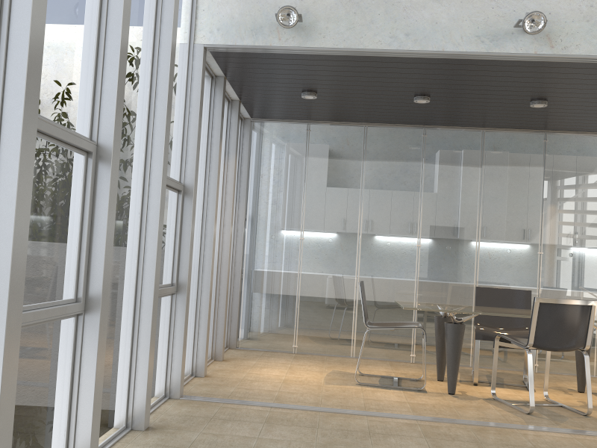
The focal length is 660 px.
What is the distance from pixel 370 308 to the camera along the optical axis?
761cm

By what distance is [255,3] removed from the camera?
504cm

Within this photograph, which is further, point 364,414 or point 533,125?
point 533,125

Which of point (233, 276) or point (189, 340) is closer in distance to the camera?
point (189, 340)

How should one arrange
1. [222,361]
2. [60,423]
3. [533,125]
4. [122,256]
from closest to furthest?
1. [60,423]
2. [122,256]
3. [222,361]
4. [533,125]

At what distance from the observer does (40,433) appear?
281 cm

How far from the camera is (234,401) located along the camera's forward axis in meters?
4.95

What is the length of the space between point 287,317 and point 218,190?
223 centimetres

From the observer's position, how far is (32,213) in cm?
262

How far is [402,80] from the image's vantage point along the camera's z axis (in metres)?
5.76

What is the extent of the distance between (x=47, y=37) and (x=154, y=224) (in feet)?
5.28

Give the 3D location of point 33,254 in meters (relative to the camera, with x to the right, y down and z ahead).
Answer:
(-1.08, 0.12, 2.64)

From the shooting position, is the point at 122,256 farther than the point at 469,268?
No

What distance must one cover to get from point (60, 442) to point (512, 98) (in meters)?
4.93

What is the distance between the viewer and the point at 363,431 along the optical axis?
440cm

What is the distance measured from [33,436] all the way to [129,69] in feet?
6.61

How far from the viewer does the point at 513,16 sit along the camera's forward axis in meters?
4.92

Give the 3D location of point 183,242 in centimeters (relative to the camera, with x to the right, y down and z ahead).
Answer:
(-87, 14, 498)

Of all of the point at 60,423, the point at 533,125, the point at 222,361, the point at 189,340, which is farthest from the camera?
the point at 533,125

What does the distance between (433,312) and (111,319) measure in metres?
4.70

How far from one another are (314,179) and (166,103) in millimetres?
3737

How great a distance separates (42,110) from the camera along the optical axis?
105 inches

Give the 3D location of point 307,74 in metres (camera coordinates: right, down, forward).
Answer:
(0.08, -1.29, 5.73)
